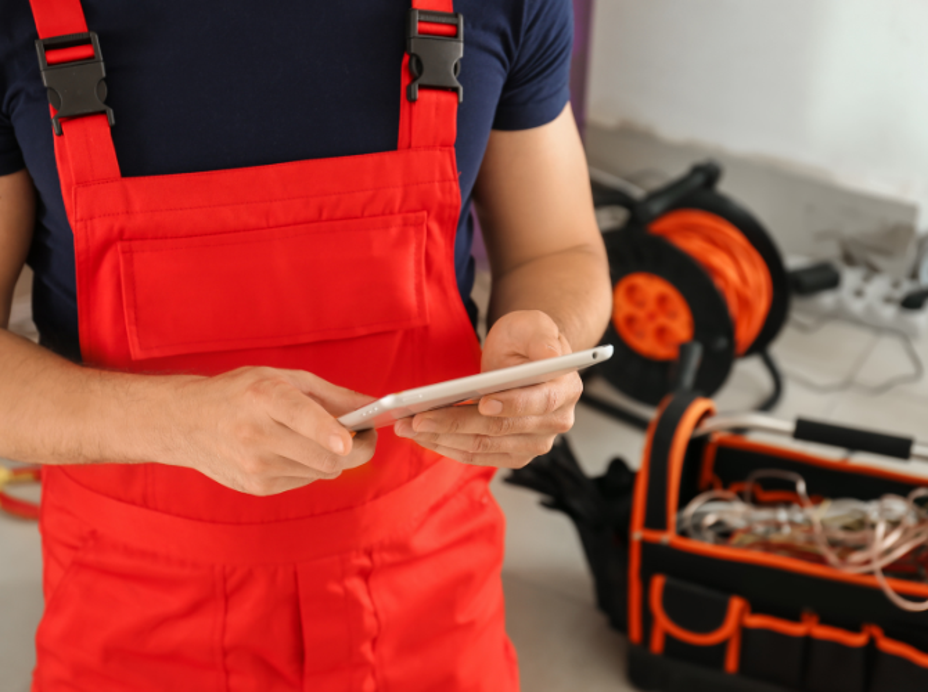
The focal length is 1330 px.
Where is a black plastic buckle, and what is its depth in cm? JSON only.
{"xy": [74, 79], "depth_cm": 100.2}
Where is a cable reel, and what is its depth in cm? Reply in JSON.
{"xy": [690, 287], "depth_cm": 174.9}
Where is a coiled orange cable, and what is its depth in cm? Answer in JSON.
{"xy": [725, 266], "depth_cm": 176.9}
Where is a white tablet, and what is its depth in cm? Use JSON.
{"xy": [468, 388], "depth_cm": 91.6}
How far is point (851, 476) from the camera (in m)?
1.474
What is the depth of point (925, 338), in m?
2.086
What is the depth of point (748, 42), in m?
2.154
